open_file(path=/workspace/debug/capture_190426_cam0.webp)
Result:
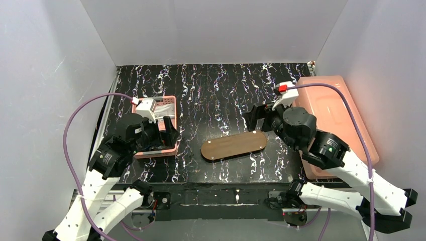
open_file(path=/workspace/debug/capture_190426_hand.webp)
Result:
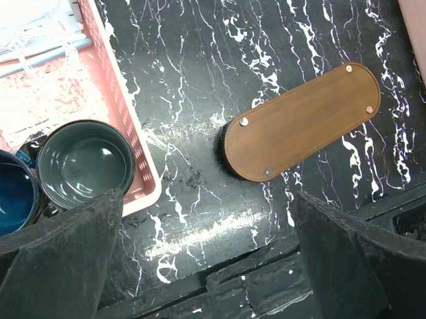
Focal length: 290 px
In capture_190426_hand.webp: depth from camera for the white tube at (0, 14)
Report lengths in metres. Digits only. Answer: 0.317
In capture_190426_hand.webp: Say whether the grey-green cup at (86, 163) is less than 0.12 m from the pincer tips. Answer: no
